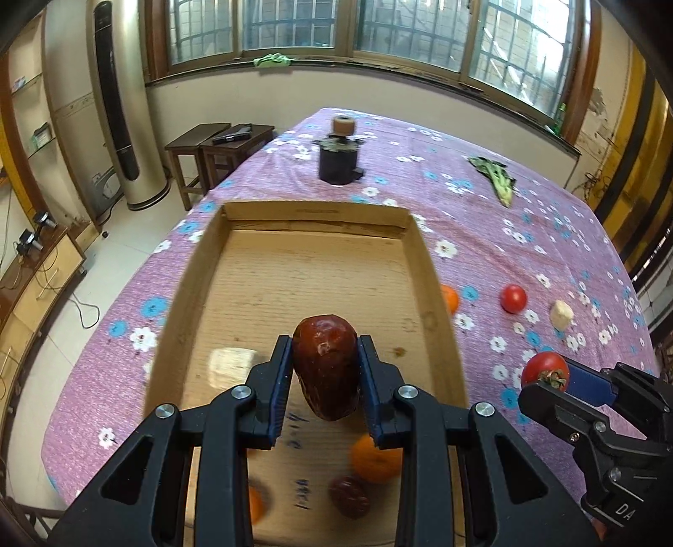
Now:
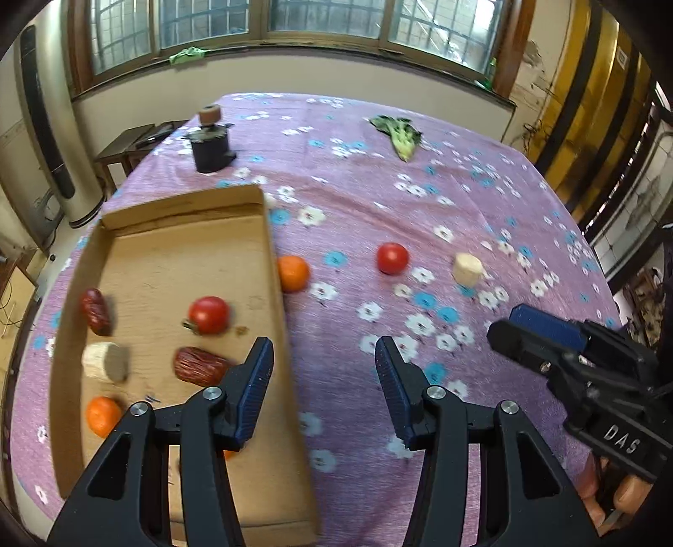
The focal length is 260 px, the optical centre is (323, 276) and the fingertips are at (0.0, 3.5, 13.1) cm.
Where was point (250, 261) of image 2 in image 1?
[398, 283]
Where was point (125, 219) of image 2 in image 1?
[253, 212]
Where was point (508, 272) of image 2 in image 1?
[586, 320]
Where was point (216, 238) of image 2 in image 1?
[361, 254]
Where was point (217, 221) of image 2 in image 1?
[357, 236]
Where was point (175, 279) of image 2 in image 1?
[319, 288]
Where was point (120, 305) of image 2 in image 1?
[248, 306]
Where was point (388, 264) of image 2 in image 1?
[513, 304]
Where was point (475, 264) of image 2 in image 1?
[569, 311]
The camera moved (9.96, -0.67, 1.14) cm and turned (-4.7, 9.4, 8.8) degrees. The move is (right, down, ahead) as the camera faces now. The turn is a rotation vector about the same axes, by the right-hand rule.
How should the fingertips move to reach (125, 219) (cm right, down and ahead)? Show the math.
Match in image 1: (253, 212)
Lens distortion: too large to triangulate
Estimated depth ≈ 22.6 cm
Right of the camera ≈ -22.5 cm
Down from the camera ≈ -6.4 cm
From the fingertips = (right, down, depth) − fingertips = (-22.5, -6.4, 22.6) − (0.0, 3.5, 13.1) = (-22.5, -9.9, 9.5) cm
Between the fingers? no
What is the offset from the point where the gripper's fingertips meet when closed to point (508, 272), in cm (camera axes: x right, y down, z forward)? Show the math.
Match in image 1: (586, 320)
Lens distortion: too large to triangulate
Estimated depth ≈ 26.2 cm
Right of the camera ≈ 22.9 cm
Down from the camera ≈ -0.5 cm
From the fingertips = (right, down, depth) − fingertips = (22.9, -0.5, 26.2) − (0.0, 3.5, 13.1) = (22.9, -4.0, 13.1) cm
Between the fingers? no
